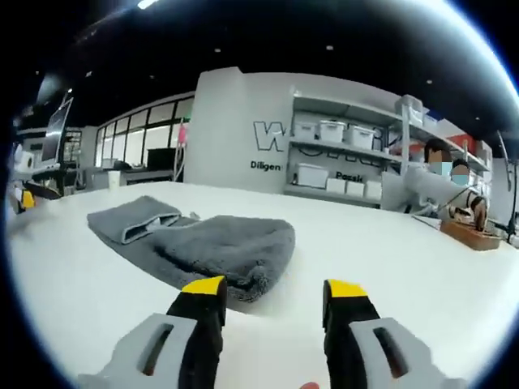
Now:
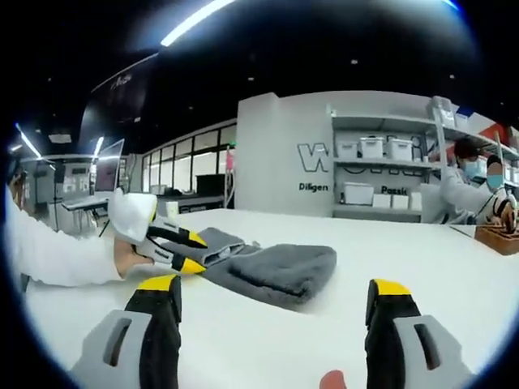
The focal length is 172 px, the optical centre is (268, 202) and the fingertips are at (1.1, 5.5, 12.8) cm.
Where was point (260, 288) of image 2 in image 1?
[189, 275]
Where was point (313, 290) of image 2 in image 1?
[267, 280]
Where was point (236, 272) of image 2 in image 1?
[160, 250]
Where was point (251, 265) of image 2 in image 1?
[183, 241]
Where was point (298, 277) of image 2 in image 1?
[245, 260]
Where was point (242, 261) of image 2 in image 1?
[171, 234]
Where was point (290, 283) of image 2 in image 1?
[233, 269]
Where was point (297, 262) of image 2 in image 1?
[243, 238]
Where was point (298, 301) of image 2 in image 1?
[245, 296]
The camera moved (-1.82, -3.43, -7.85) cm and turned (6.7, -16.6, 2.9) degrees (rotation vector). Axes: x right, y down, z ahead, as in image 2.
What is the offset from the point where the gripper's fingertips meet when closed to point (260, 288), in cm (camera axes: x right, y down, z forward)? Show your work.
Match in image 1: (189, 275)
Lens distortion: too large to triangulate
Depth by eye ~ 23.8 cm
Right of the camera ~ -1.2 cm
Down from the camera ~ 13.2 cm
From the fingertips = (right, down, depth) - fingertips = (-1.2, 13.2, 23.8) - (1.1, 5.5, 12.8) = (-2.3, 7.7, 11.0) cm
If I closed now, would that point be between the fingertips? no
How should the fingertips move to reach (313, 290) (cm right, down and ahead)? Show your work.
Match in image 1: (267, 280)
Lens distortion: too large to triangulate
Depth by eye ~ 20.3 cm
Right of the camera ~ 6.0 cm
Down from the camera ~ 11.8 cm
From the fingertips = (right, down, depth) - fingertips = (6.0, 11.8, 20.3) - (1.1, 5.5, 12.8) = (4.9, 6.3, 7.5) cm
If I closed now, would that point be between the fingertips? no
